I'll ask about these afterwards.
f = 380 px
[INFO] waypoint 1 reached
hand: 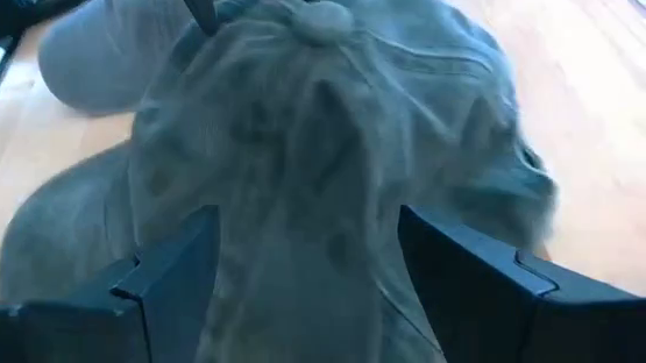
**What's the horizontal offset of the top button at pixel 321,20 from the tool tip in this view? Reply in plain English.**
Roughly 0.6 cm to the right for the top button at pixel 321,20.

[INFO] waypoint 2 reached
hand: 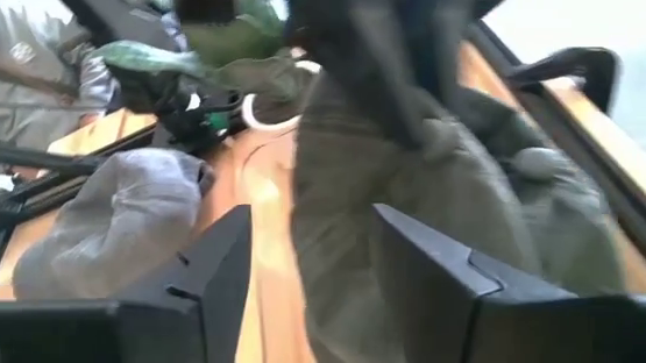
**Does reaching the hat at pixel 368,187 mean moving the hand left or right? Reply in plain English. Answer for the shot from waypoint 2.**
That's right.

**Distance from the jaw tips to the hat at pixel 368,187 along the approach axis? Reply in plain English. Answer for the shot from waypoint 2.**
Approximately 6.5 cm.

